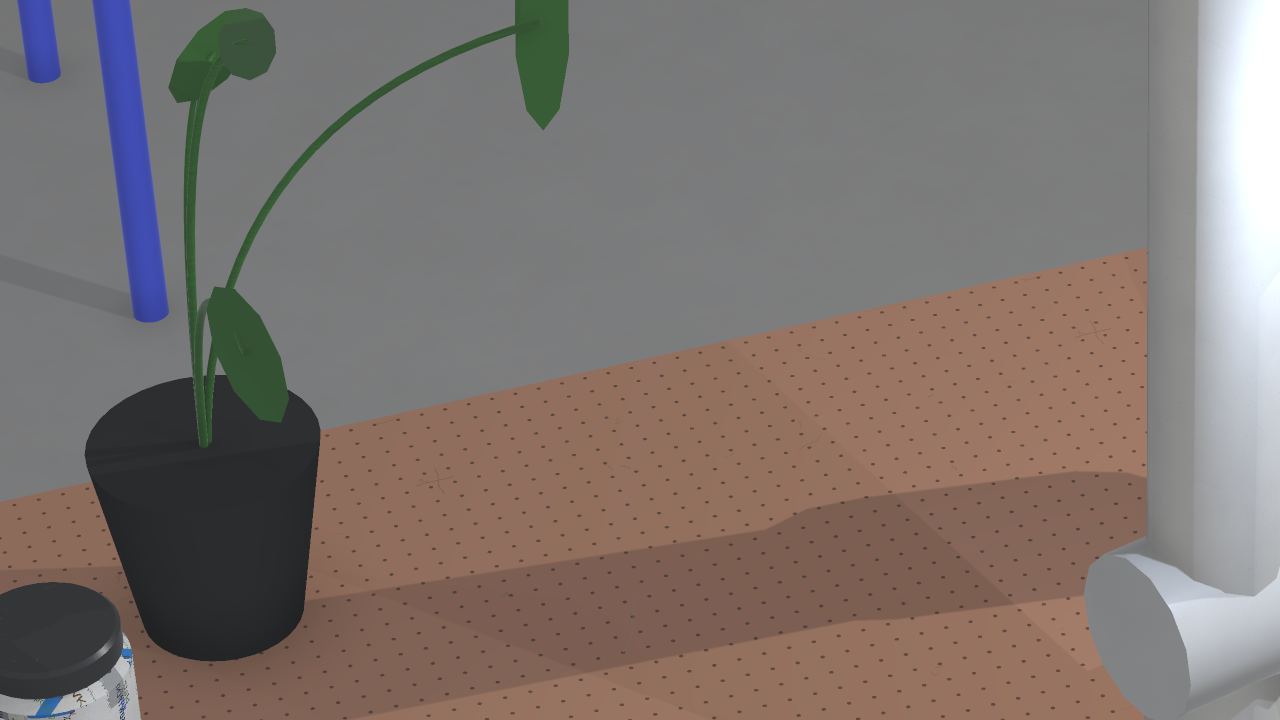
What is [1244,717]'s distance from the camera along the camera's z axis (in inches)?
83.03

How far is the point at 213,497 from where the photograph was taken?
7.474 ft

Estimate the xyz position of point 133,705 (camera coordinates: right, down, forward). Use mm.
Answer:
(-229, 156, 2221)

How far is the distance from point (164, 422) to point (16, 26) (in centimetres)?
188.5

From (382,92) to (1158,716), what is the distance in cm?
46.3

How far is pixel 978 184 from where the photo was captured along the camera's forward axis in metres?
3.889

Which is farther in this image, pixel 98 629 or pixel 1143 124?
pixel 1143 124

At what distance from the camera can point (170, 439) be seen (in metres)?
2.318

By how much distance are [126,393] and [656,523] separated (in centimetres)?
135.7

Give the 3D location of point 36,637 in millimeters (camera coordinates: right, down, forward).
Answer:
(-270, 124, 2199)

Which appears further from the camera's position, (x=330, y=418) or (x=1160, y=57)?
(x=330, y=418)

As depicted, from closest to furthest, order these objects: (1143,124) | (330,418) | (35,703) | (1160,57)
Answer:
(1160,57) < (35,703) < (330,418) < (1143,124)

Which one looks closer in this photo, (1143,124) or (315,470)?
(315,470)

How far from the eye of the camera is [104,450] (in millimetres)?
2313

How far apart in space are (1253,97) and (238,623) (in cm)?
62.4

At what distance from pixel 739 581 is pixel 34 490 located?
1336 millimetres

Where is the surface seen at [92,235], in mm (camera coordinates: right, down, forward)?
(-433, -98, 3891)

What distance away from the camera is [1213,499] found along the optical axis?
2.042 metres

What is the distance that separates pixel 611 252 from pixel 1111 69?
47.3cm

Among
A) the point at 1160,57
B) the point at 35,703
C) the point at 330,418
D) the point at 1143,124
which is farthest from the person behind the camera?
the point at 1143,124

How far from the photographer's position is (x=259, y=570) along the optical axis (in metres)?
2.306

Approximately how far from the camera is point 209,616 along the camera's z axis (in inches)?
91.26

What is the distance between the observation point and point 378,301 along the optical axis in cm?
379.5
